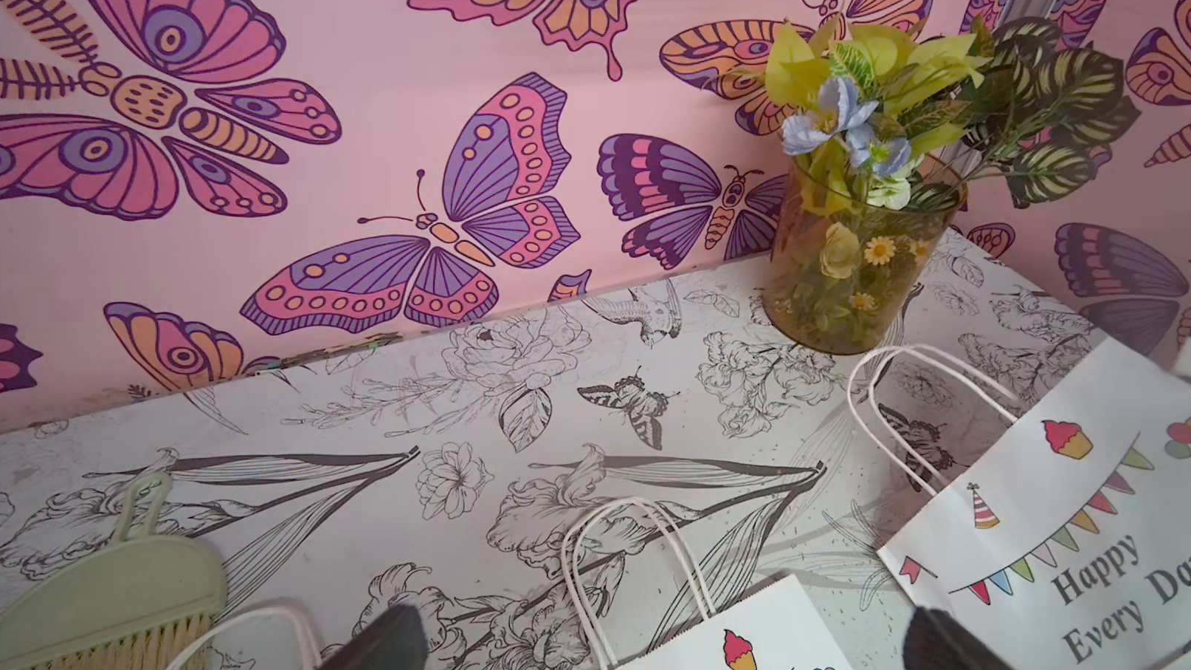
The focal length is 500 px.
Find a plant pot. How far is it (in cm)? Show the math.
Location: (851, 250)
Edge pixels: (776, 232), (924, 265)
Span in the image = √((924 - 776)² + (265 - 232)²) = 152 px
Physical span ≈ 14.1 cm
Depth = focal length · physical span / span in the image = 500 · 14.1 / 152 = 46.4 cm
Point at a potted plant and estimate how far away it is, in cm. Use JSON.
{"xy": [886, 97], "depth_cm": 38.6}
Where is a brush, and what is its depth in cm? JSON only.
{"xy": [80, 648], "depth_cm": 28.5}
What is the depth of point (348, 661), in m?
0.076
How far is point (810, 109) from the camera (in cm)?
39.7
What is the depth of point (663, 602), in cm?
33.5
